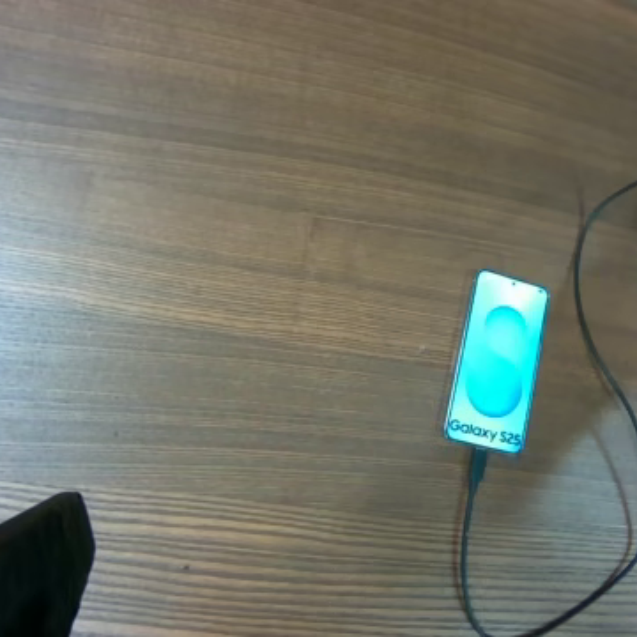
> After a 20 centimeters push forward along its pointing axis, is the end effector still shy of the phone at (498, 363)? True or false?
True.
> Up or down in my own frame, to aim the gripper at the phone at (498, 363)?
Down.
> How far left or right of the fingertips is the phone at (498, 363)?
4 inches right.
